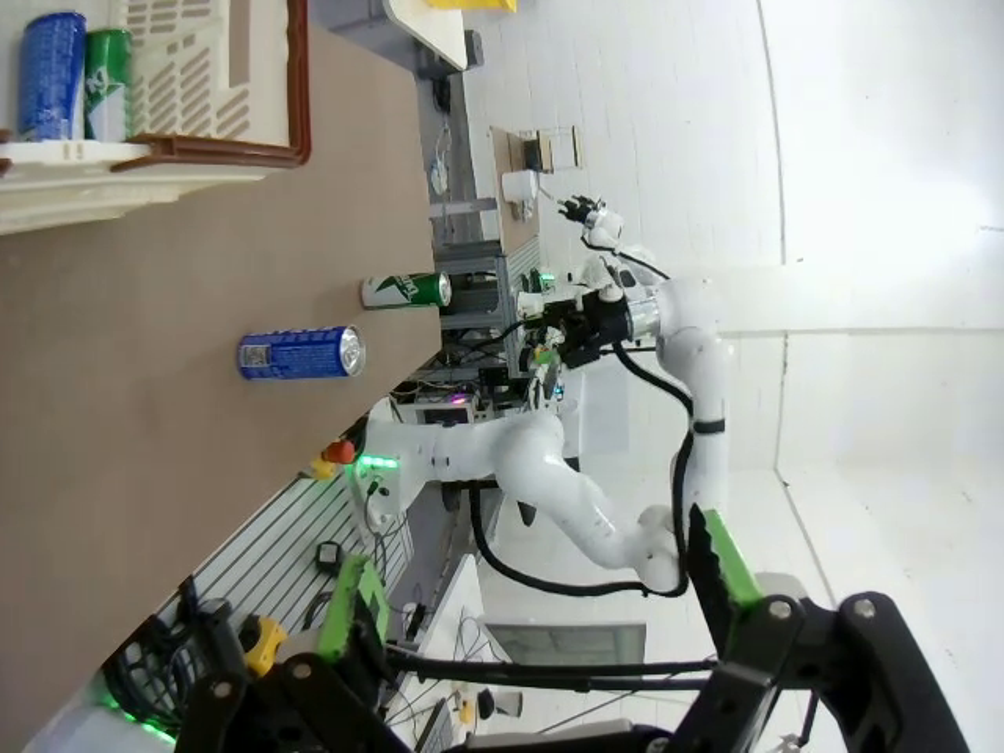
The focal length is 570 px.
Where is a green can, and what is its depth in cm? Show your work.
Location: (399, 291)
Endpoints: (361, 292), (450, 289)
Apparent size = sqrt((450 - 361)^2 + (292 - 289)^2) = 89 px
Physical size: about 13.9 cm
Depth = focal length * physical size / apparent size = 570 * 13.9 / 89 = 89.0 cm
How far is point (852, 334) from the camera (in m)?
3.889
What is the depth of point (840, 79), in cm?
325.4
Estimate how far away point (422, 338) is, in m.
1.109
